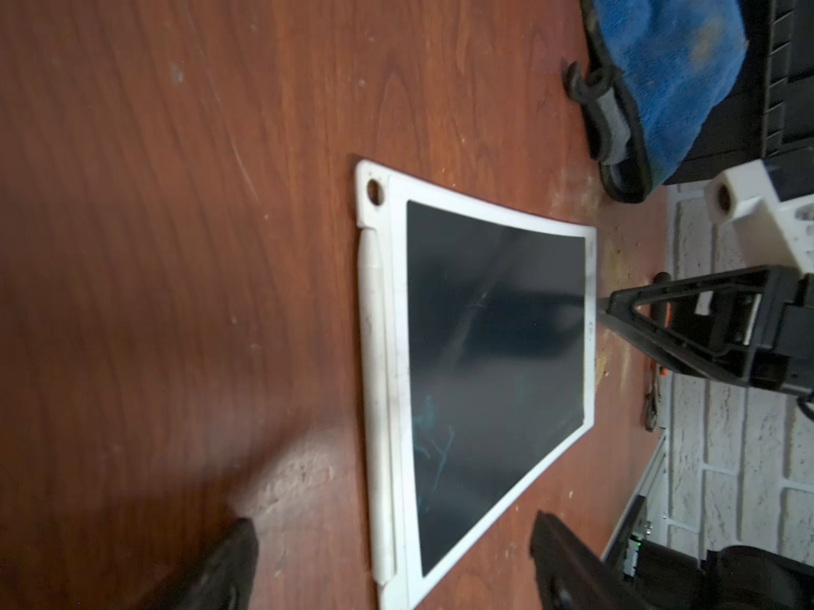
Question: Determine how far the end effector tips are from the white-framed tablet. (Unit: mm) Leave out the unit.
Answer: 108

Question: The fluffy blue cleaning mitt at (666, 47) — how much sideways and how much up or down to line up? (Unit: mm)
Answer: right: 195, up: 141

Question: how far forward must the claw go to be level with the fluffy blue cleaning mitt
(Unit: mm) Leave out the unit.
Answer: 251

